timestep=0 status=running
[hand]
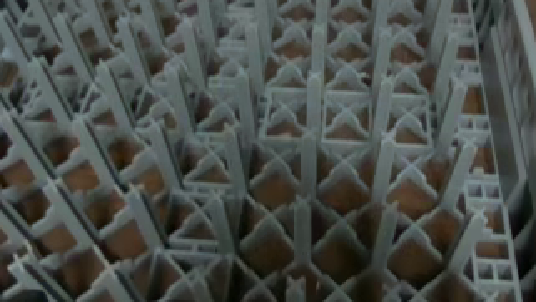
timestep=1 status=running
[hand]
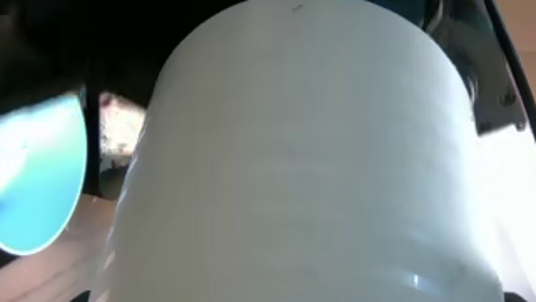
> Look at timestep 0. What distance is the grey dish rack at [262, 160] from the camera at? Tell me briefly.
About 444 mm from the camera.
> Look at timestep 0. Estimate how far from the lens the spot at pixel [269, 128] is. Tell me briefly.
It's roughly 462 mm from the lens.
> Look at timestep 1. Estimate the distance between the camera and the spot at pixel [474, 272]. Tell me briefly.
Estimated at 72 mm.
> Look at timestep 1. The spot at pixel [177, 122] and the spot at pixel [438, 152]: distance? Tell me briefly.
40 mm or so.
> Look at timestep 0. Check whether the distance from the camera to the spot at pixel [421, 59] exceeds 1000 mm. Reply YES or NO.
NO.
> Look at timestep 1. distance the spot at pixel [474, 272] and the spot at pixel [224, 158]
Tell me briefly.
It comes to 37 mm.
